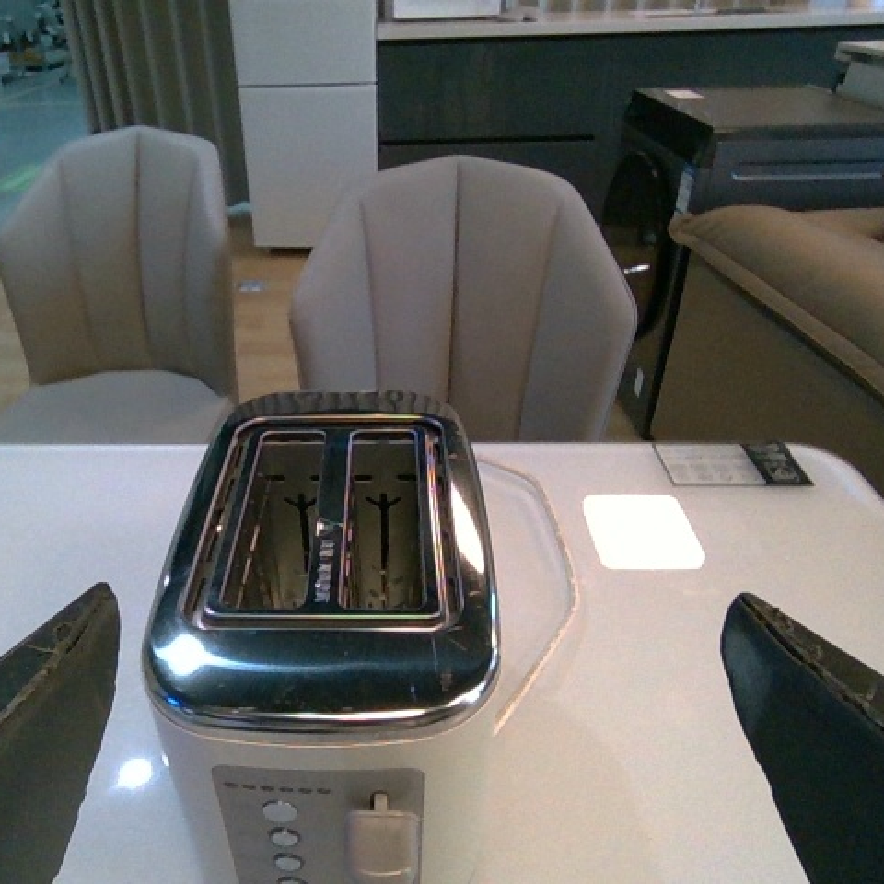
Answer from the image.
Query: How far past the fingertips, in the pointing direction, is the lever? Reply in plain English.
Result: Measured along the approach axis, the fingertips are short of the lever by 10 cm.
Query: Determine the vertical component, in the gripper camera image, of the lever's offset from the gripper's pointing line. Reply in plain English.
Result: In the gripper's frame, the lever sits relative to its pointing line, up or down, at 22 cm down.
